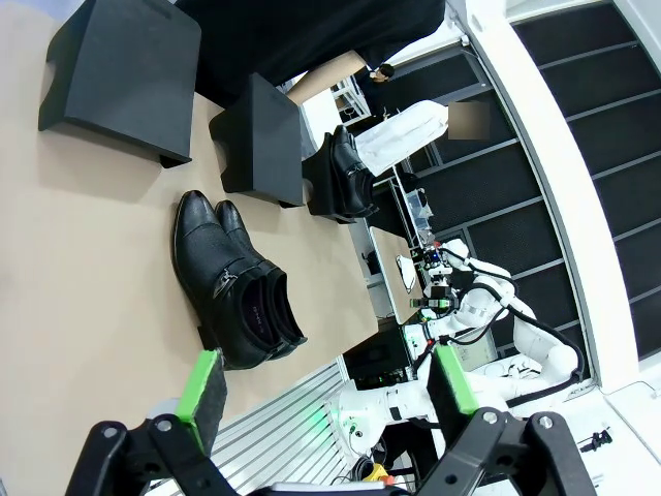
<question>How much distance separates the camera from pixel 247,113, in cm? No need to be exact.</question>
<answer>Pixel 247,113 sits about 67 cm away.</answer>
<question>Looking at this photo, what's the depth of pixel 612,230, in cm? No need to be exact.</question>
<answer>Depth: 337 cm.</answer>
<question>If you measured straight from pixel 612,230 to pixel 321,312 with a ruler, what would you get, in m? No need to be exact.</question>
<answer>It's about 4.08 m.</answer>
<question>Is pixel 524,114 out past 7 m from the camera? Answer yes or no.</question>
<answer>no</answer>
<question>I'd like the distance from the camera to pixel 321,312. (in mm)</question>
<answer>It's roughly 893 mm from the lens.</answer>
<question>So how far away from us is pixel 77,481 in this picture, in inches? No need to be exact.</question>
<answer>Around 3 in.</answer>
